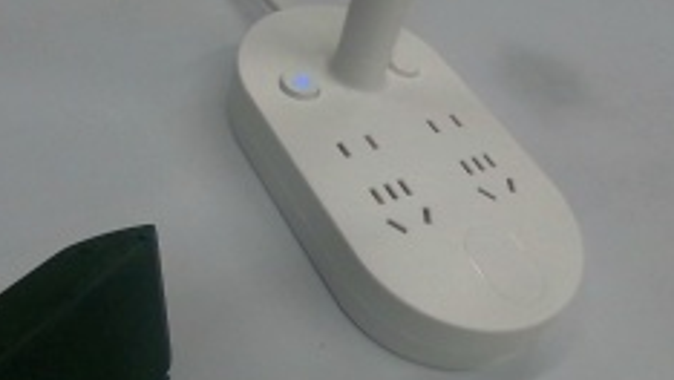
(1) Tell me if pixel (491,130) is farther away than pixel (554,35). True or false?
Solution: false
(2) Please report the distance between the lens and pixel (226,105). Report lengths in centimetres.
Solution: 28.5
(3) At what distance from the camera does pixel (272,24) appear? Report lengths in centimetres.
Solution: 27.9
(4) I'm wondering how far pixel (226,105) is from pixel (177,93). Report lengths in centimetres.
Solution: 2.1
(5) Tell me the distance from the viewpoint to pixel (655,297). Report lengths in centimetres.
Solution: 26.6
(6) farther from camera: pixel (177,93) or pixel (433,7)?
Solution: pixel (433,7)
